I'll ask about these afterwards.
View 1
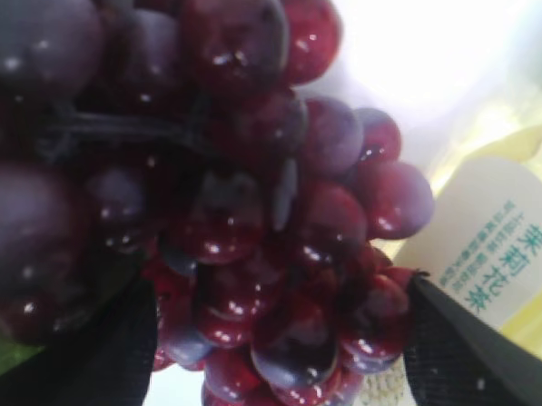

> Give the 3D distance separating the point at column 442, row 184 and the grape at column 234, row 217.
~9.3 cm
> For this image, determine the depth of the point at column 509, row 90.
~14.0 cm
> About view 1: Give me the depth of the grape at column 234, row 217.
~8.1 cm
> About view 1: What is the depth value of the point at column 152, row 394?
~19.6 cm
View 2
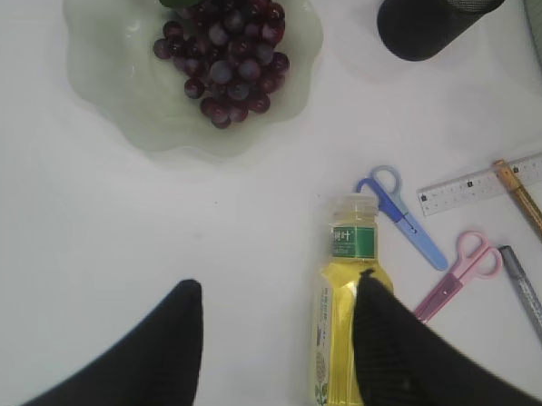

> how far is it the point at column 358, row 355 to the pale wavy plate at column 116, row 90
~35.4 cm
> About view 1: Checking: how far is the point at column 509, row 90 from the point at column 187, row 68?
~10.9 cm
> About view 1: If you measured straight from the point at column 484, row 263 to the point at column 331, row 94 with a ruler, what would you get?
~6.4 cm
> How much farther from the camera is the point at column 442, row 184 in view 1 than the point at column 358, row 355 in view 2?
3.5 cm
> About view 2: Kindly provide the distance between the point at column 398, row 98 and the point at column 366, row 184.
~9.9 cm
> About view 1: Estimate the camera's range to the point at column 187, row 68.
~8.0 cm
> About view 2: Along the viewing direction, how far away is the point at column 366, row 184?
~45.3 cm
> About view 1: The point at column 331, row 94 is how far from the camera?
~13.0 cm
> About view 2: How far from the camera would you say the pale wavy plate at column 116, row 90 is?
~39.7 cm
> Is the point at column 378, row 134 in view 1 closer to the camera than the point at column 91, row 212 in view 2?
yep
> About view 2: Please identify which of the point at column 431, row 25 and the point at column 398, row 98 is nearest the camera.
the point at column 431, row 25
